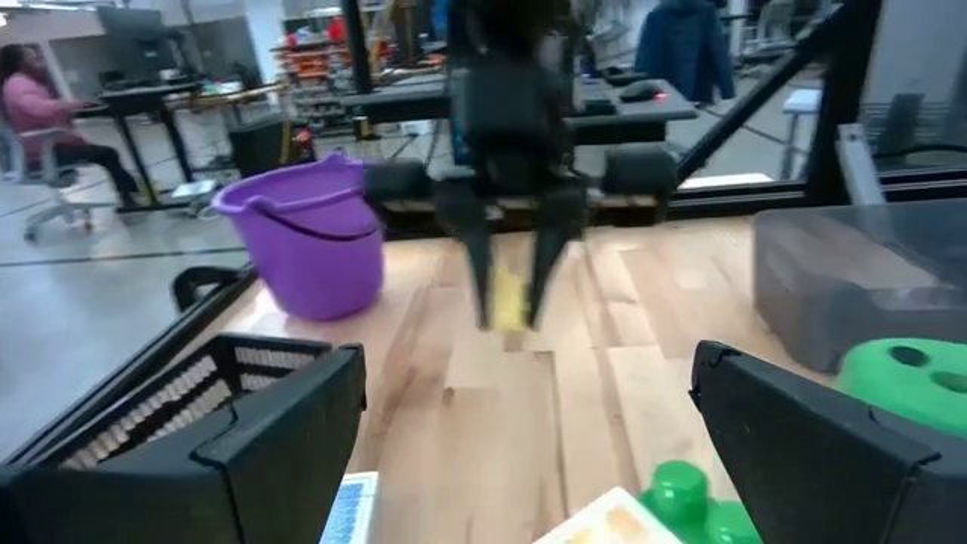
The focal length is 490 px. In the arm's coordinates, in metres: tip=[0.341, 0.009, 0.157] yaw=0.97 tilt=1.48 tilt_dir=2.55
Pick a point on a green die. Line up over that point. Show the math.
Green die: pixel (904, 372)
Spot straight below the gripper: below the picture
Gap right in the picture ~ 0.180 m
Gap up in the picture ~ 0.099 m
Picture right, in the arm's axes = (cos(yaw), sin(yaw)) = (cos(0.97), sin(0.97)) = (0.565, 0.825)
Picture up, in the arm's axes = (-sin(yaw), cos(yaw)) = (-0.825, 0.565)
Move = gap right * picture right + gap up * picture up = 0.180 * (0.565, 0.825) + 0.099 * (-0.825, 0.565) = (0.020, 0.204) m
Goal = tip + move = (0.341, 0.009) + (0.020, 0.204) = (0.361, 0.213) m
Length of the move = sqrt(0.020**2 + 0.204**2) = 0.205 m
Lined up to begin with (within 0.02 m)? 0.205 >= 0.02, so no
